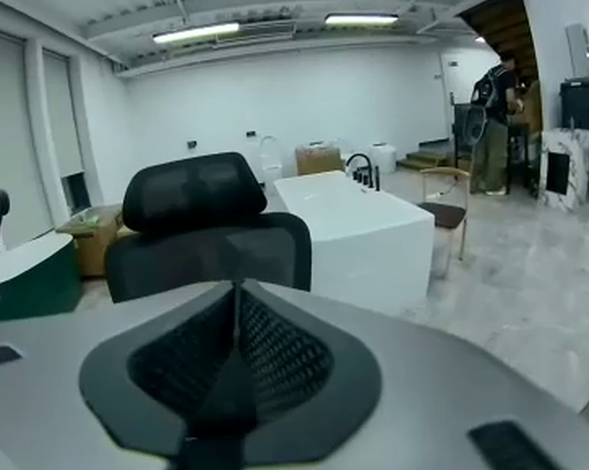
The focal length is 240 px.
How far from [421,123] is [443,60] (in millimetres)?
1561

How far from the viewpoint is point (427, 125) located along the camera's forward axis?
4879mm

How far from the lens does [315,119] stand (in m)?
4.305

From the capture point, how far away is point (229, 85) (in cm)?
368.5

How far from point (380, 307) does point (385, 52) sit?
190.09 inches

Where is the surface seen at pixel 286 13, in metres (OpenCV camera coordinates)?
(0.025, -3.282, 2.731)

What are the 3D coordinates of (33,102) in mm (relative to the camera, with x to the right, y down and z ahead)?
(-2742, -1204, 1411)

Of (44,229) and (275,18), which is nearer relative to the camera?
(44,229)

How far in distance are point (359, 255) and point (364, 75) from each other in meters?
4.316

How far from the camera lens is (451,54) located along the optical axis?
4.185 metres

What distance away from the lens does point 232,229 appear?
623 mm

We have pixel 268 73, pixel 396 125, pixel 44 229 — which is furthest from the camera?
pixel 396 125

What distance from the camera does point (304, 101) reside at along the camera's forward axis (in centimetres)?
411.1

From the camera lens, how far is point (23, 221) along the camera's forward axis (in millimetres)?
1565

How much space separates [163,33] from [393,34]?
4.196 meters

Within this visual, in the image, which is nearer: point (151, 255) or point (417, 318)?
point (151, 255)

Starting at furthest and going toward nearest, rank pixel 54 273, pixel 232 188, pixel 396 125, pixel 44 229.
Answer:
pixel 396 125 > pixel 44 229 > pixel 54 273 > pixel 232 188

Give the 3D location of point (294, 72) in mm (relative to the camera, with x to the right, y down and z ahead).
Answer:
(102, -2935, 3835)

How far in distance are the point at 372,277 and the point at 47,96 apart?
3.734 m

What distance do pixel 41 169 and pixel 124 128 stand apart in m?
1.971

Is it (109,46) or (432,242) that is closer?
(432,242)

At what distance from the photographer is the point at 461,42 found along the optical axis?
155.29 inches

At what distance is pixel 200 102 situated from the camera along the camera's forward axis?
12.151ft
